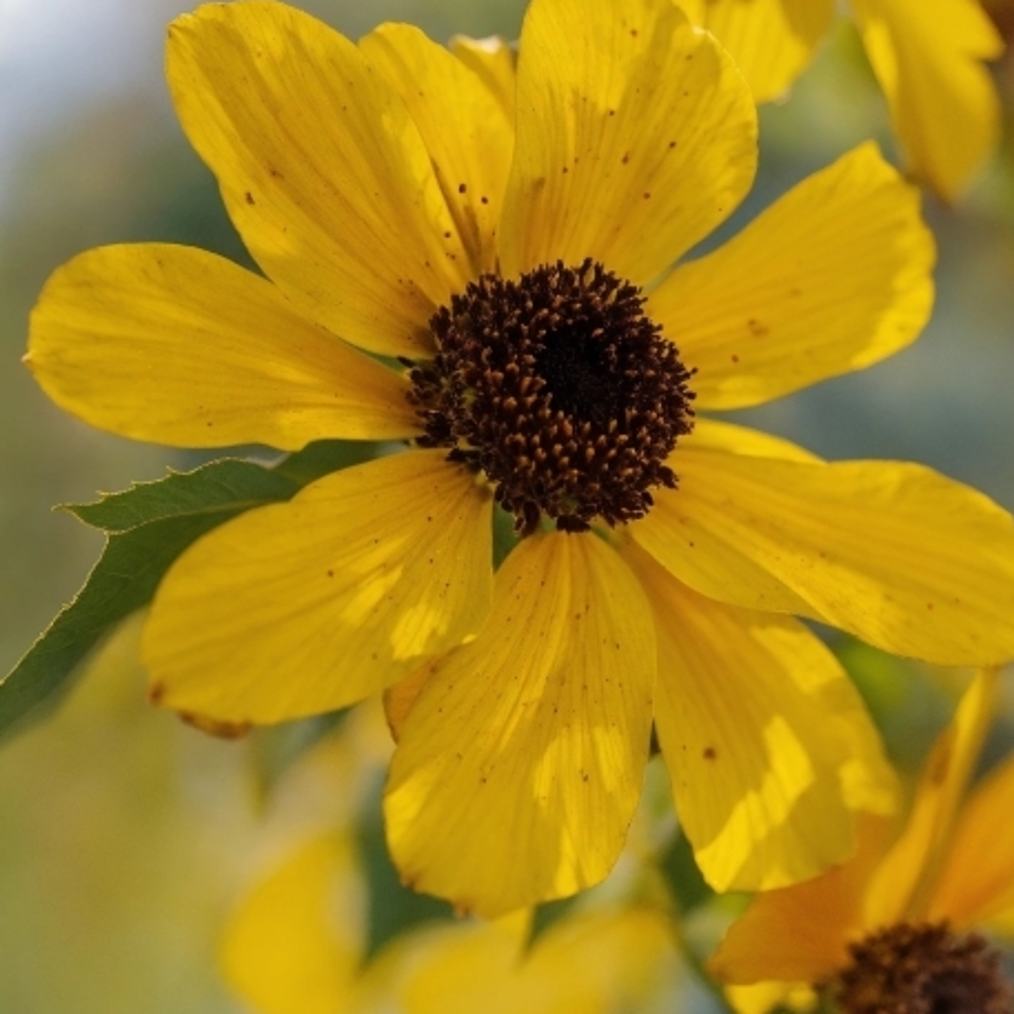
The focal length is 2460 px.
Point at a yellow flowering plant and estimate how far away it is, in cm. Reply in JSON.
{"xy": [535, 424], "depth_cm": 11.1}
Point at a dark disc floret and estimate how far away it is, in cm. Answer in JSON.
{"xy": [558, 393], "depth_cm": 11.2}
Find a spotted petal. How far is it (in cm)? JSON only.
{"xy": [853, 551], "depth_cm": 11.4}
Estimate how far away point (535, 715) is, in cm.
10.7
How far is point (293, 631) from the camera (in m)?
0.102
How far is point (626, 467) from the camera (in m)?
0.112
